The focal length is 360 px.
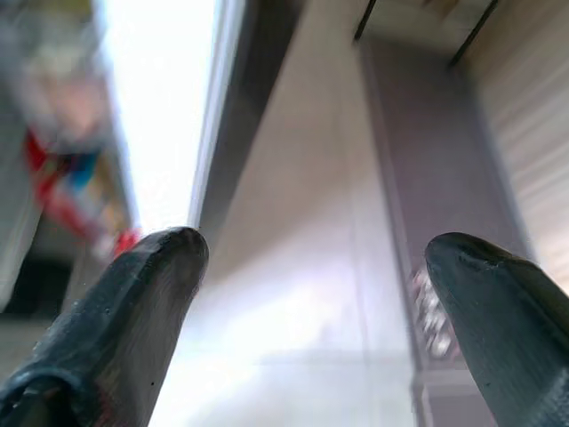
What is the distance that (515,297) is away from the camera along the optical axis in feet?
0.217

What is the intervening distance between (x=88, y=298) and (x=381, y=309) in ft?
2.840

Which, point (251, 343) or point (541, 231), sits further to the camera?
point (541, 231)

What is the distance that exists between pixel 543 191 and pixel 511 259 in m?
1.151

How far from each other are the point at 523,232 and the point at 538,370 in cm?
119.2

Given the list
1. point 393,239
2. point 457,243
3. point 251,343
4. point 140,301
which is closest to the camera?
point 140,301

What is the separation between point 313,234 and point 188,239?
80.4 cm

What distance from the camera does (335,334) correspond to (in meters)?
0.813

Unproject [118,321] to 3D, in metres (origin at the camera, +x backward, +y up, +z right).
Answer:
(-0.058, -0.018, -0.027)

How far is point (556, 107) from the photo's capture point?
38.40 inches

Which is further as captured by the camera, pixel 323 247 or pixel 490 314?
pixel 323 247

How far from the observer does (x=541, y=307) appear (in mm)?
62

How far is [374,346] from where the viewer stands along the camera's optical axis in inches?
32.35

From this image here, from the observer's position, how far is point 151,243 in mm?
78

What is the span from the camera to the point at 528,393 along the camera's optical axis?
0.209ft

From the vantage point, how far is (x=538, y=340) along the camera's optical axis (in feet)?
0.199

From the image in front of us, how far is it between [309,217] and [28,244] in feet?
1.912

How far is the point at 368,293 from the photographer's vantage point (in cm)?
86.5

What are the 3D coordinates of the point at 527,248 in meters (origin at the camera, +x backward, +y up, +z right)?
(-1.041, -0.104, 0.701)

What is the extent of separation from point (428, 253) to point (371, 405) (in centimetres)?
80.4

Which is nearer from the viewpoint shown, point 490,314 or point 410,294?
point 490,314

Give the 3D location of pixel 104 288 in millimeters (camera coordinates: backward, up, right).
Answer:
(-64, -13, -32)

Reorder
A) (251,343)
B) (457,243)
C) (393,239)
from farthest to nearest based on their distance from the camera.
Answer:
1. (393,239)
2. (251,343)
3. (457,243)
